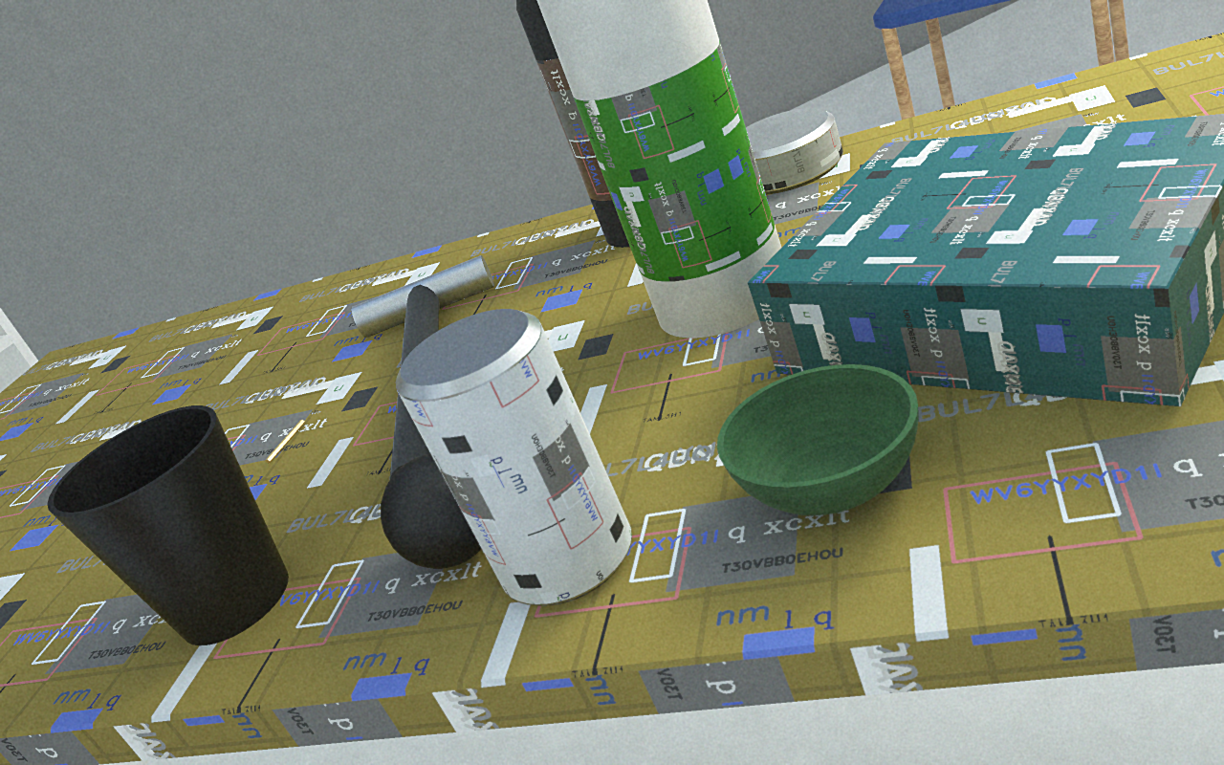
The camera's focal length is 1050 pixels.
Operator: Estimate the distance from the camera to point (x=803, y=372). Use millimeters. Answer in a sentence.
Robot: Looking through the camera, point (x=803, y=372) is about 494 mm away.
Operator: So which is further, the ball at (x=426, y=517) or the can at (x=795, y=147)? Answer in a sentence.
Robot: Seen from the camera, of the ball at (x=426, y=517) and the can at (x=795, y=147) the further one is the can.
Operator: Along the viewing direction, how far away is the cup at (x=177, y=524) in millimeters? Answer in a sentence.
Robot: In camera coordinates, the cup at (x=177, y=524) has a depth of 499 mm.
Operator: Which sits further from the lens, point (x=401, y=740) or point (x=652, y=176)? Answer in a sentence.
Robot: Of point (x=652, y=176) and point (x=401, y=740), the one farther from the camera is point (x=401, y=740).
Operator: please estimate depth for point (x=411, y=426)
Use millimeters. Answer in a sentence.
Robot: The scene depth at point (x=411, y=426) is 614 mm.
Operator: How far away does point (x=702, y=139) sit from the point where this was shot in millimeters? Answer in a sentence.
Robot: Point (x=702, y=139) is at a depth of 575 mm.
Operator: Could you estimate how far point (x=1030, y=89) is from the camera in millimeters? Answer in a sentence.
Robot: The distance between the lens and point (x=1030, y=89) is 783 mm.
